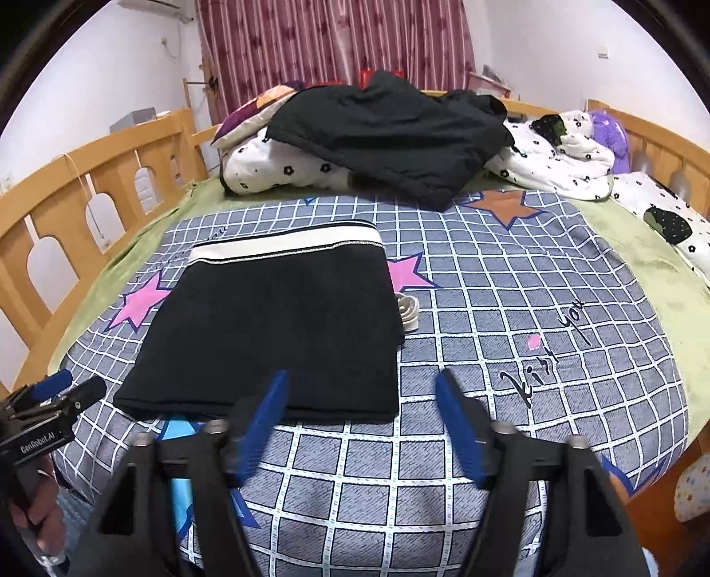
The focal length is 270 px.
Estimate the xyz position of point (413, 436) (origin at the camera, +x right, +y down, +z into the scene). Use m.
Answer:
(0.045, 0.111, 0.205)

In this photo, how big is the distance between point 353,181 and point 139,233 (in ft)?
2.312

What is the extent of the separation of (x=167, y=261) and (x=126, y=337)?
23.8cm

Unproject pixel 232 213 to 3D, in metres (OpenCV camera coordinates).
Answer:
(-0.302, -0.211, 0.575)

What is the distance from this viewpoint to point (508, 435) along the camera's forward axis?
0.067 metres

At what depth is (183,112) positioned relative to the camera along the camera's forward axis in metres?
0.789

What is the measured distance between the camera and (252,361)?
240mm

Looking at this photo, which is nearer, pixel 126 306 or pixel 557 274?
pixel 557 274

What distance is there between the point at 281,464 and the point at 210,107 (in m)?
2.779

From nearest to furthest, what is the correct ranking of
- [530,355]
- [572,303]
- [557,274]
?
[530,355], [572,303], [557,274]

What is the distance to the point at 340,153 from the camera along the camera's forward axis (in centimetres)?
52.0

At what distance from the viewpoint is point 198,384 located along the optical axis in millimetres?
224

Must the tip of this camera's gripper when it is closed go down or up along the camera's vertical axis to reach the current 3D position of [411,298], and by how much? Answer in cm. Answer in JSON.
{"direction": "up", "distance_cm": 4.1}

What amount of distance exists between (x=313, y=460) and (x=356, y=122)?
0.604 meters

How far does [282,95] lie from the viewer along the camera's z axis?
0.612 meters

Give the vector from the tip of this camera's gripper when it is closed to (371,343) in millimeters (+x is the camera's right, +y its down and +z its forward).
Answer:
(10, 0, 118)

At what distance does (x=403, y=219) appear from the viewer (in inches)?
19.35

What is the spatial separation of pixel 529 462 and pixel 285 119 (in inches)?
28.04

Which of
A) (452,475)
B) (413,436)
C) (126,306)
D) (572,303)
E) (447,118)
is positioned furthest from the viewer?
(447,118)

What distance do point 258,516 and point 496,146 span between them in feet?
2.481

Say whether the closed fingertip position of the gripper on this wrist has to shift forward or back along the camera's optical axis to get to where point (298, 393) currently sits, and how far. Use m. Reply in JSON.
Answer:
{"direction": "forward", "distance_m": 0.088}

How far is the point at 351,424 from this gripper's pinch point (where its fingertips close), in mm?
114

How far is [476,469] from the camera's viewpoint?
0.200ft

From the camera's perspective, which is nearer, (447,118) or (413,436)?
(413,436)

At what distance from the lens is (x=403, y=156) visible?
0.497 metres

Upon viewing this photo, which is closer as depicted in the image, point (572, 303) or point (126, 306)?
point (572, 303)

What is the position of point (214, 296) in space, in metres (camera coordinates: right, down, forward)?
(-0.188, -0.009, 0.319)
